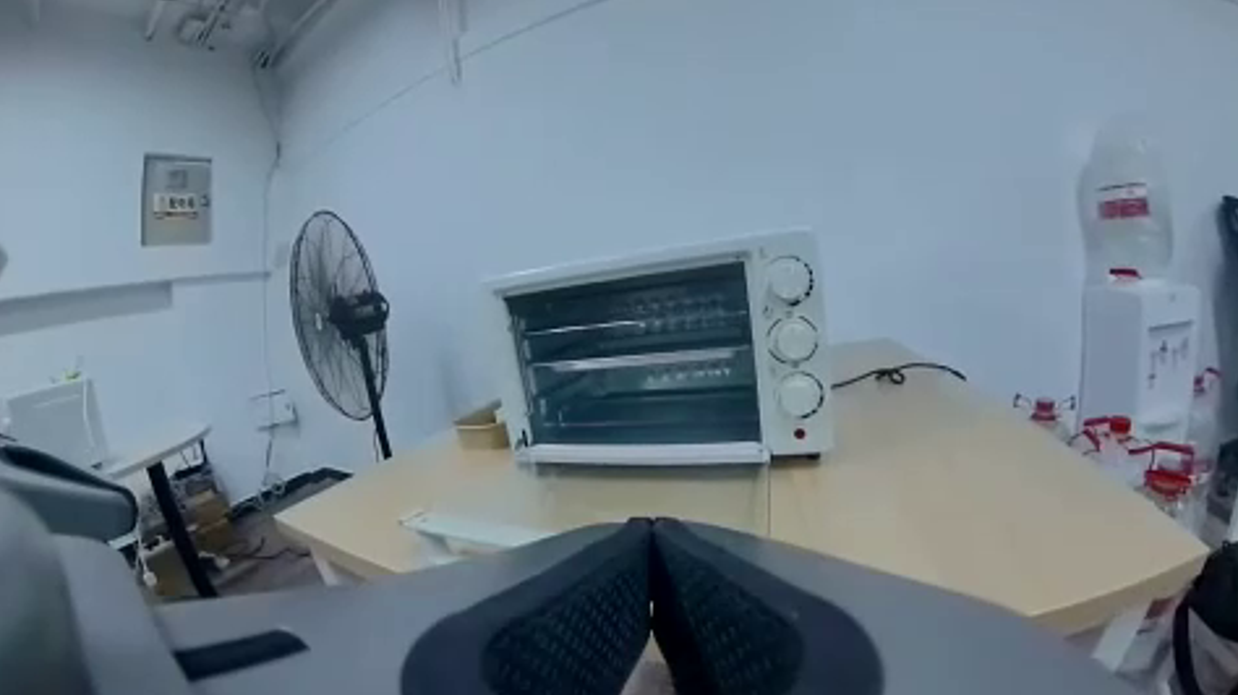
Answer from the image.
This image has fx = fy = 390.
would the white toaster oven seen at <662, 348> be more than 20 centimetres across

yes

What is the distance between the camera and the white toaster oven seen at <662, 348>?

48.7 centimetres

